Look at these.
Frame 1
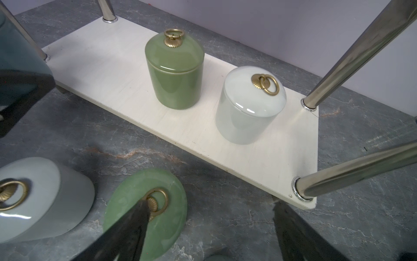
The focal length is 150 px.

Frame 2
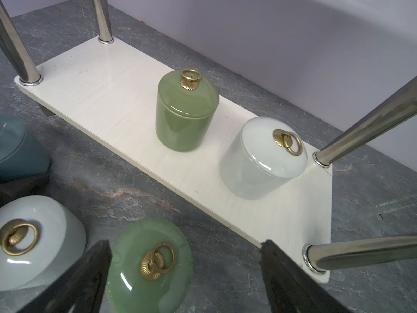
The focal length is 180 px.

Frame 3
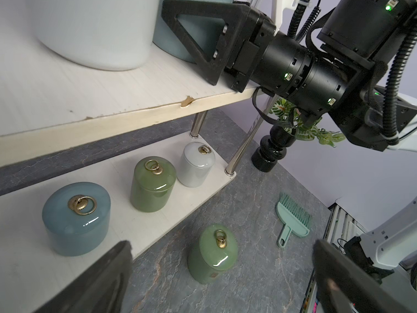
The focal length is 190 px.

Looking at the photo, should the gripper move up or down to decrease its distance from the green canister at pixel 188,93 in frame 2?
up
